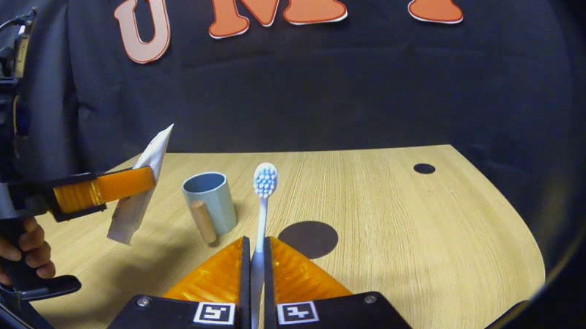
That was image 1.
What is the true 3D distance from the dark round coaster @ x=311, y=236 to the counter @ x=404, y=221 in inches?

6 inches

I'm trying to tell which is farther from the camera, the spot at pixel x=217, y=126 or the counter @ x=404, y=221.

the spot at pixel x=217, y=126

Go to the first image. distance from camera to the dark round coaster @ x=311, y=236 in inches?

13 inches

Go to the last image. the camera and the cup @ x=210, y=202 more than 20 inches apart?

no

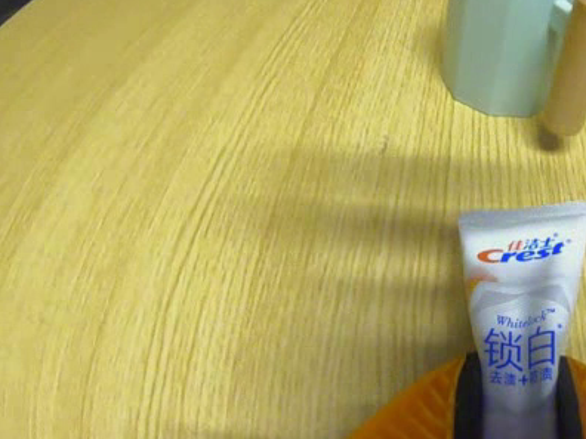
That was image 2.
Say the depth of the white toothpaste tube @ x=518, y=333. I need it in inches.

5 inches

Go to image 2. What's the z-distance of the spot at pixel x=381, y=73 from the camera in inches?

12 inches

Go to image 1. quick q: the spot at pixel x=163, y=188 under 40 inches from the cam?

yes

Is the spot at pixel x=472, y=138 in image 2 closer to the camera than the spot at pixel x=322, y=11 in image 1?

yes

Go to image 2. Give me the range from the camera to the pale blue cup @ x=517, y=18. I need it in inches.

8 inches

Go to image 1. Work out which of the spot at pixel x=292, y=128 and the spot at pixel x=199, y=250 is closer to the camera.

the spot at pixel x=199, y=250

